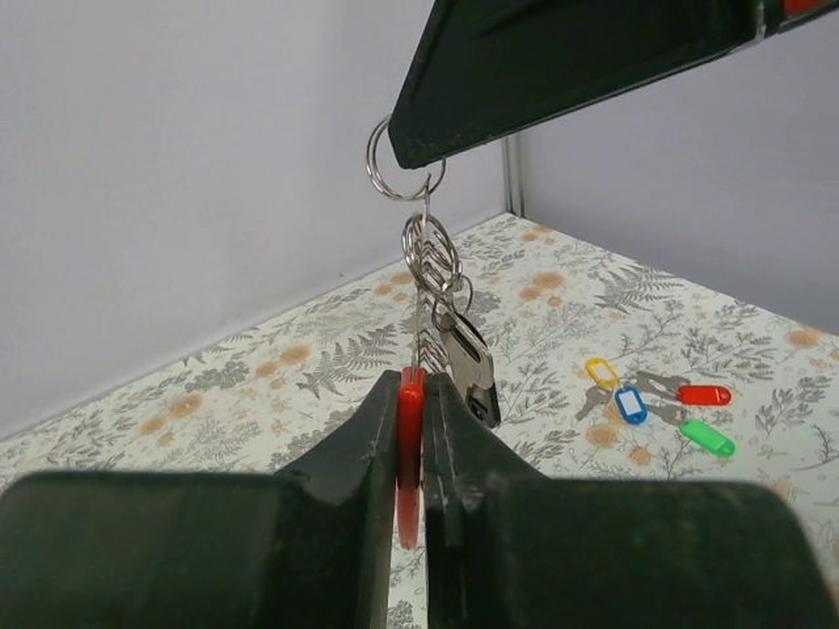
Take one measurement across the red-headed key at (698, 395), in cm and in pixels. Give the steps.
True size ~ 4.9 cm
Endpoints: (677, 395), (730, 395)
Apparent size = 730 - 677 = 53 px
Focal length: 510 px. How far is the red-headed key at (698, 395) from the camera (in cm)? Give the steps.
Depth = focal length * true size / apparent size = 510 * 4.9 / 53 = 47.2 cm
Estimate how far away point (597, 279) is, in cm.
71.0
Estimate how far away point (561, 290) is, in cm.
70.2
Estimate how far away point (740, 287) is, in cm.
66.9
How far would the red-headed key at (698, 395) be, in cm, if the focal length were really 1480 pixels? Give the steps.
Depth = focal length * true size / apparent size = 1480 * 4.9 / 53 = 136.8 cm
